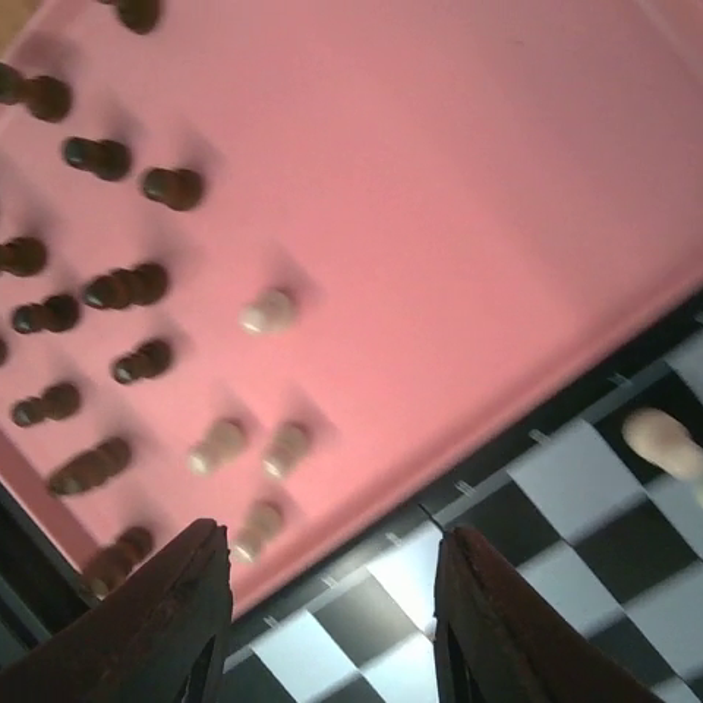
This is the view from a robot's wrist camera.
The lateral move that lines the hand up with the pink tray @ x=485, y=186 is 50 mm right.
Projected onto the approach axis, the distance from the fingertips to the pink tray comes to 132 mm.
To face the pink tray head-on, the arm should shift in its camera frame up.
